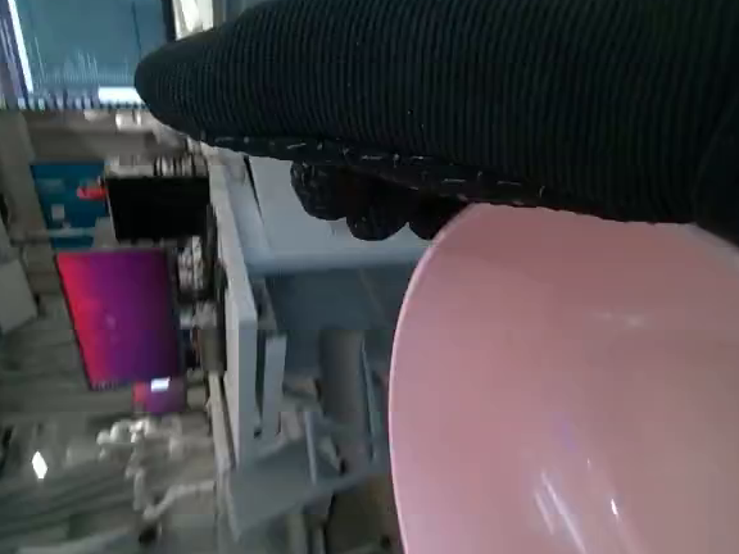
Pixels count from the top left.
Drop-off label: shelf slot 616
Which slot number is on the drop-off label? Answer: The drop-off label says slot 616.
What's the distance to the bowl at (595, 418) from the camera position? Answer in a sentence. Answer: The distance from the camera to the bowl at (595, 418) is 0.151 m.
Can you tell if the point at (421, 508) is more than 0.1 m away from the camera? (yes/no) Answer: yes
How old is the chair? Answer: Can't tell from a photo.
How far is the point at (481, 426) from me, looking through this camera? Answer in a sentence. Answer: The camera is separated from the point at (481, 426) by 0.161 m.
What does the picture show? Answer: A black ribbed gripper finger or glove is next to a shiny pink bowl, with a blurry, sideways office of desks, chairs and screens behind.
Looking at this photo, what's the depth of the point at (431, 348)? Answer in a sentence. Answer: The estimated depth of the point at (431, 348) from the camera is 0.153 m.
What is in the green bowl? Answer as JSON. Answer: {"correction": "The bowl is pink, not green", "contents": "nothing visible"}
